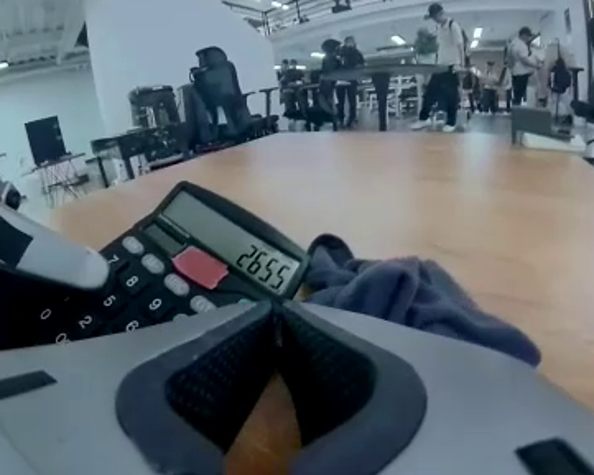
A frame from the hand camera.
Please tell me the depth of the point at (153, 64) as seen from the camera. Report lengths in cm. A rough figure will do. Close to 249 centimetres.
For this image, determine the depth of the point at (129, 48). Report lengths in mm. The point at (129, 48) sits about 2130 millimetres away.
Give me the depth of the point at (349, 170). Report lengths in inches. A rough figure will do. Roughly 18 inches from the viewpoint.
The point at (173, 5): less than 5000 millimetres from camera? yes
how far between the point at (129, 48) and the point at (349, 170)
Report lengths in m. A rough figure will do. approx 3.53 metres
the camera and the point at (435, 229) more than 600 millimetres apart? no
